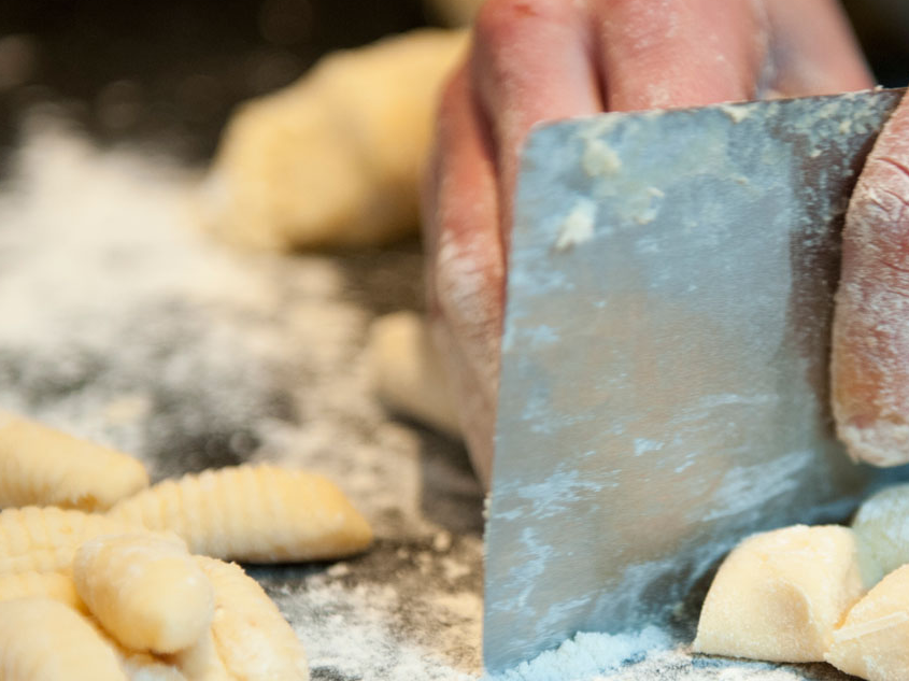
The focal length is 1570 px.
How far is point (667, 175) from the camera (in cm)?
16.7
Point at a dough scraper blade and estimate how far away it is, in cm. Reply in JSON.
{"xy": [712, 365], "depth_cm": 18.1}
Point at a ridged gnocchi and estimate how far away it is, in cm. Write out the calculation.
Position in the image: (252, 514)
Opposite edges: (118, 505), (369, 525)
Span in the image = sqrt((369 - 118)^2 + (525 - 505)^2) = 252 px
True span: about 3.1 cm
Distance = focal length * true span / span in the image = 1570 * 3.1 / 252 = 19.3 cm
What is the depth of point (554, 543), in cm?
17.7
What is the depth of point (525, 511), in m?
0.17
